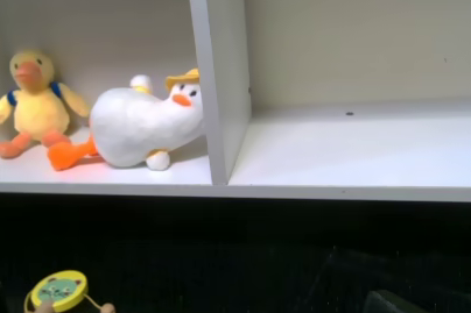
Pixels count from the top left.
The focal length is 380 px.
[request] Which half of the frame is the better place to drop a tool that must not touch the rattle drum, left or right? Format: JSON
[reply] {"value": "right"}
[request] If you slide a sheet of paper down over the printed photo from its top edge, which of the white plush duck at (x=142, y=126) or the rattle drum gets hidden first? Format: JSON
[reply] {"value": "the white plush duck"}
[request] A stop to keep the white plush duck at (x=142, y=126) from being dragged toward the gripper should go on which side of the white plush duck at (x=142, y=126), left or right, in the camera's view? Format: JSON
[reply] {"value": "right"}
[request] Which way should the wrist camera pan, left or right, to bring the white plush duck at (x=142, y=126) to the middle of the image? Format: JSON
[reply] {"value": "left"}
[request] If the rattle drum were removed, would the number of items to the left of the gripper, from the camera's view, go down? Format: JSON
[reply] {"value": "yes"}
